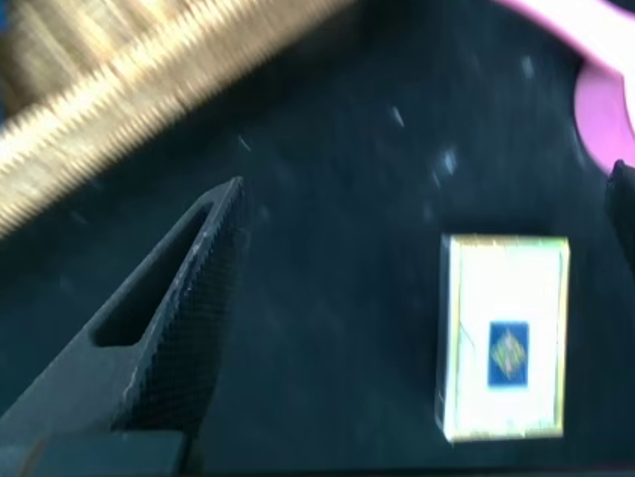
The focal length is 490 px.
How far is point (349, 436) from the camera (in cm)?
23.9
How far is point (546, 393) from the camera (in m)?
0.24
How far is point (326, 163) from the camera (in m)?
0.24
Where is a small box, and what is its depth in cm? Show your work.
Location: (504, 270)
Endpoints: (498, 438), (506, 236)
Size in pixels = √((506 - 498)² + (438 - 236)²) = 202 px
True size ≈ 9.8 cm
Distance = focal length × true size / size in pixels = 490 × 9.8 / 202 = 23.8 cm
